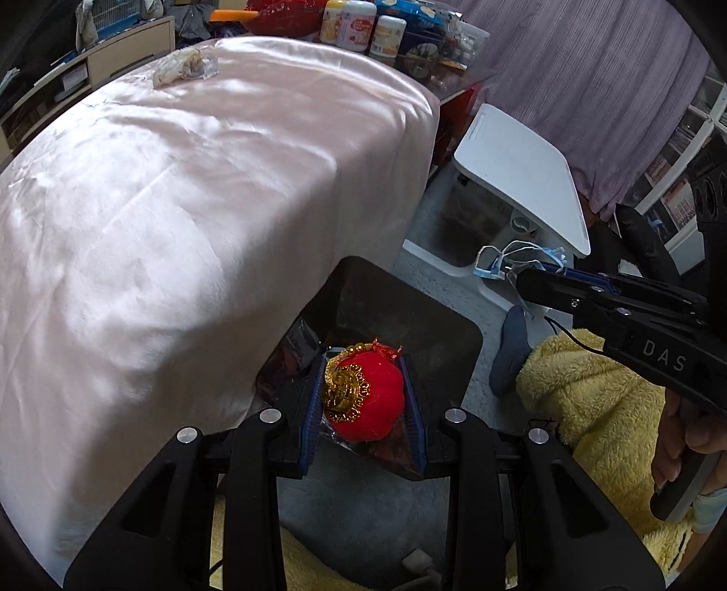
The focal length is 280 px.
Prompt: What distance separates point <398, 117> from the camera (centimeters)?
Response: 21.4 centimeters.

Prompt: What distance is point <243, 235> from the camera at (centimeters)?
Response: 12.4 centimeters.

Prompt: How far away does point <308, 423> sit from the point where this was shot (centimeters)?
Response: 7.6 centimeters.

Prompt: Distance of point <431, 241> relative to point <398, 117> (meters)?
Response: 0.487 meters.

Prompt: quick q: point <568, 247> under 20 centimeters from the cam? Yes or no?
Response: No.

